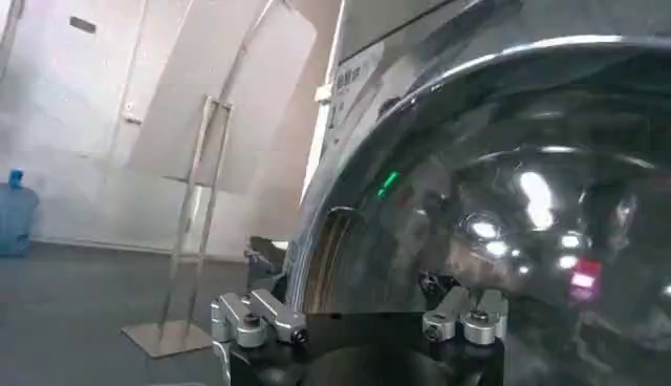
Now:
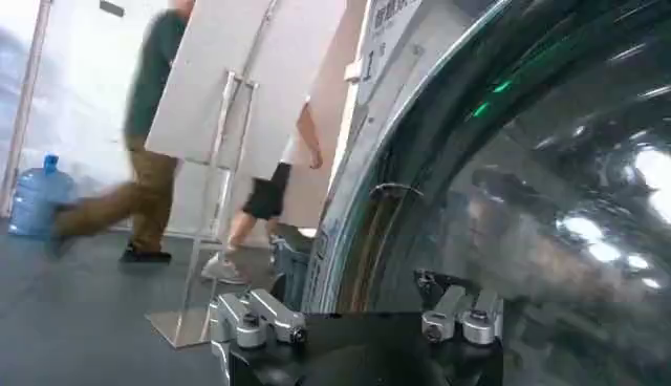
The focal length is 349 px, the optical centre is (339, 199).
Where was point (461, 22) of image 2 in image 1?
[390, 100]
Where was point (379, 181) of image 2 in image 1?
[335, 205]
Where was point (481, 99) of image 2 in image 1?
[403, 149]
